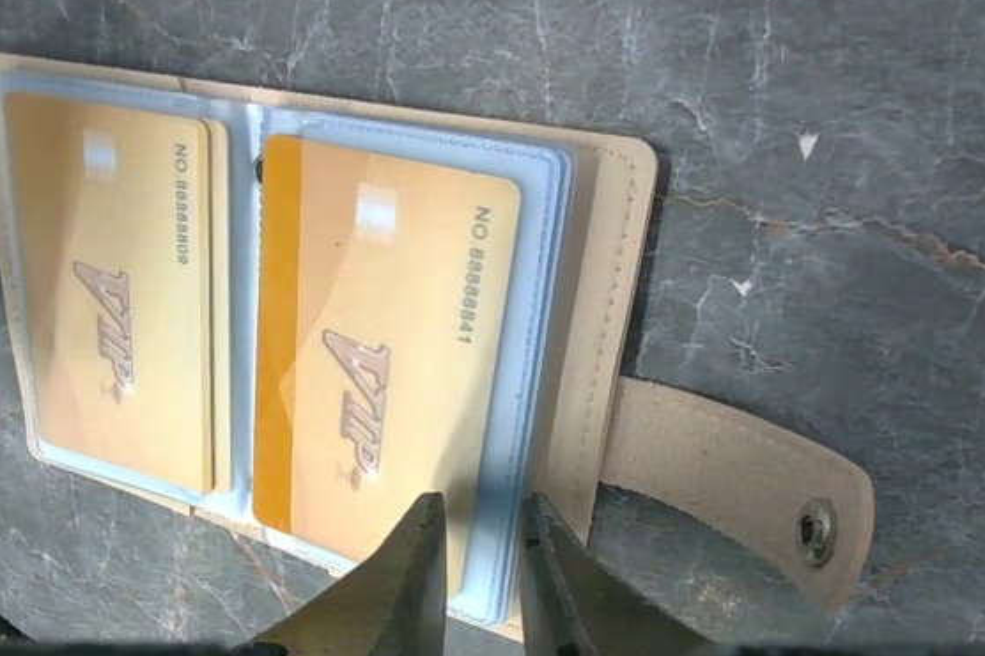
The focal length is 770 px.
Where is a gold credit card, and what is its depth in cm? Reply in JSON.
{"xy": [110, 174], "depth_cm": 16.5}
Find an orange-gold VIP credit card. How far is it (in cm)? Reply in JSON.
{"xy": [387, 231], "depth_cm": 14.1}
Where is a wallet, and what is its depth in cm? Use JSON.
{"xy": [319, 275], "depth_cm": 15.0}
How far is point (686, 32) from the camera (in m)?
0.121
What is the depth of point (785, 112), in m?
0.119
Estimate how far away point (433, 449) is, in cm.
15.1
